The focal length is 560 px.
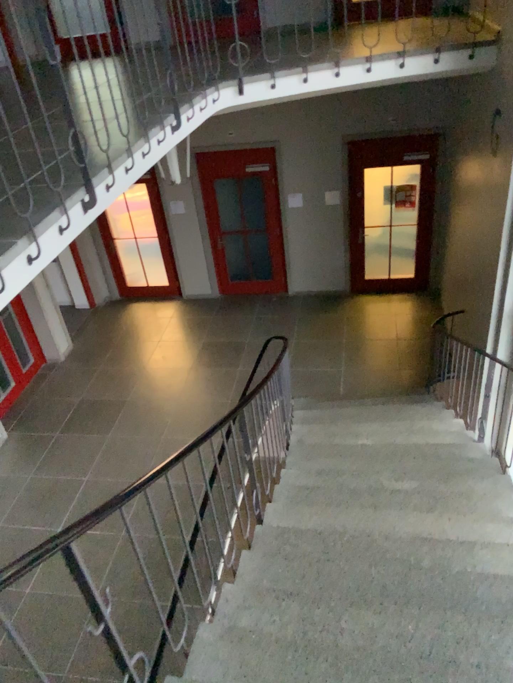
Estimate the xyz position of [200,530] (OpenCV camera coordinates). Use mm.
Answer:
(-228, 818, 2344)

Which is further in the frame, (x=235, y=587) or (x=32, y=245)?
(x=235, y=587)

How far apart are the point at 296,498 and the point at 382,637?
143cm

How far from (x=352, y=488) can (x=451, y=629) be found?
4.95ft

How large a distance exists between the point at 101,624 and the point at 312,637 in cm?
103

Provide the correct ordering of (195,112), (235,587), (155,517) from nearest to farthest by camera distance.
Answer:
(155,517)
(235,587)
(195,112)

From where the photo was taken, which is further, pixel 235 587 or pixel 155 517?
pixel 235 587

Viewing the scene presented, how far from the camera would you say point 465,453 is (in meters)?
4.50

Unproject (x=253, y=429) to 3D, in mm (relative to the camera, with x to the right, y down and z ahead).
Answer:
(-9, 603, 3562)

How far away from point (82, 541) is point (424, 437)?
396cm

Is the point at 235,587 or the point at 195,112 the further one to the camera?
the point at 195,112

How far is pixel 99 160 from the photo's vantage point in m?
3.10

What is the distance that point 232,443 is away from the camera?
2.89 meters

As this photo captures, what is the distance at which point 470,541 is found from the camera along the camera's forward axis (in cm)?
300

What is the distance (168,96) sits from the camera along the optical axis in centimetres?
382

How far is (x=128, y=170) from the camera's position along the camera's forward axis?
3451 millimetres

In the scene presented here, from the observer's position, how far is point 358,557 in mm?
2885

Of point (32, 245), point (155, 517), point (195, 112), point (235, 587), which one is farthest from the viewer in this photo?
point (195, 112)

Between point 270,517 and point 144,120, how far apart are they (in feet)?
8.35

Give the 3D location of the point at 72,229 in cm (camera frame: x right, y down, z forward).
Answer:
(-89, -51, 274)

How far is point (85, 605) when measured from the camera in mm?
1509

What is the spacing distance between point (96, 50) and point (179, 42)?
126cm

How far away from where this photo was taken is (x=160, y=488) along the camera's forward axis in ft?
6.42
